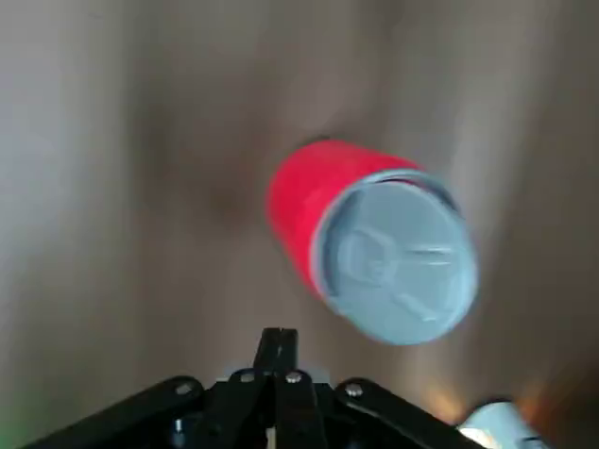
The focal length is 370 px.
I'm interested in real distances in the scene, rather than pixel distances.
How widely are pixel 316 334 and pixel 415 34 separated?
0.49 metres

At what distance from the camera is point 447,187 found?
60.2 cm

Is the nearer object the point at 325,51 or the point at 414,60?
the point at 325,51

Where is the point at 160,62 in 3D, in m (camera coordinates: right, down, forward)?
(-0.169, -0.197, 0.445)

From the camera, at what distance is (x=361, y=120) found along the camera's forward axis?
0.53m

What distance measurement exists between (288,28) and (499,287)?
59.0 centimetres

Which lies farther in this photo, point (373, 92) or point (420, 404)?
point (420, 404)

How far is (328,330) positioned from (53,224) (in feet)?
1.43

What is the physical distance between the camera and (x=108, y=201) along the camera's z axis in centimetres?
47.4

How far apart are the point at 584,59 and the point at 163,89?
2.169ft

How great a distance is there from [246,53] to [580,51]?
54.4 cm

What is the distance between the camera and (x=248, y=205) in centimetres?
52.5

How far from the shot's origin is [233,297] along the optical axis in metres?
0.56

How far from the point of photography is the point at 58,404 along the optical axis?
534 mm

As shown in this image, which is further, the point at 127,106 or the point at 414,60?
the point at 414,60

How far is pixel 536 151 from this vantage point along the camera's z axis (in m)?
0.63

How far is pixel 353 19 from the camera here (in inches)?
19.27

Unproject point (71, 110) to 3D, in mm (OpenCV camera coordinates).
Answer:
(-271, -135, 435)

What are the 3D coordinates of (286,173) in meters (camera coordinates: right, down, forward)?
(-0.016, -0.065, 0.464)

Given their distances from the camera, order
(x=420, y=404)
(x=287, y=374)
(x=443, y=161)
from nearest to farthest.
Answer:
1. (x=287, y=374)
2. (x=443, y=161)
3. (x=420, y=404)

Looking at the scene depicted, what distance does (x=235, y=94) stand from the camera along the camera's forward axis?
47.8cm

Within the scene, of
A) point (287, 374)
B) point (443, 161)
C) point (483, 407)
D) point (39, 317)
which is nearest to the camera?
point (287, 374)

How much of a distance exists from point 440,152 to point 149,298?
49.6 cm
